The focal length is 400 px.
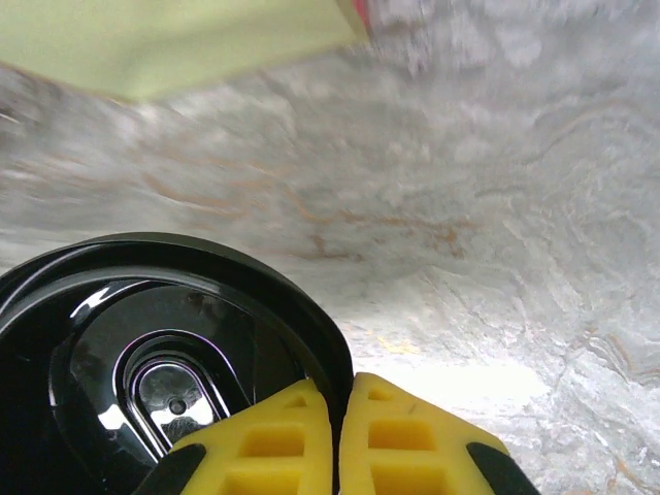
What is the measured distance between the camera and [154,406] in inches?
3.81

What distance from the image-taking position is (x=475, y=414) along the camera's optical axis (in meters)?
0.158

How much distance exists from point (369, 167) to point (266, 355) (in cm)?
9.0

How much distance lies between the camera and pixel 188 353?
9.4 cm

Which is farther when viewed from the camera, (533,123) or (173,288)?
(533,123)

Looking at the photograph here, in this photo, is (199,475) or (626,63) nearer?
(199,475)

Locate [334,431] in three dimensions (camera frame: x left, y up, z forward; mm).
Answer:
(-1, -34, 73)

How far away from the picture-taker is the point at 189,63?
145 mm

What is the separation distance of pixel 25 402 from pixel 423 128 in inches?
5.68

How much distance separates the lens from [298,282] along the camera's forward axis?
0.170 meters

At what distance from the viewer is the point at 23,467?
0.301ft

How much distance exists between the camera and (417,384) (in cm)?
16.2

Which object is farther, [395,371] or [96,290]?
[395,371]

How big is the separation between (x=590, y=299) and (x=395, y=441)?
0.360 ft

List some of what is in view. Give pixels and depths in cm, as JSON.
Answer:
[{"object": "round black plastic lid", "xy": [155, 351], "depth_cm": 9.4}]

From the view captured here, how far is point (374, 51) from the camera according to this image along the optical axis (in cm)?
15.2

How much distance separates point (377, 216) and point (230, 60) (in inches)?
3.17

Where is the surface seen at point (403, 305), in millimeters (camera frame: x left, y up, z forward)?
(-29, -23, 160)
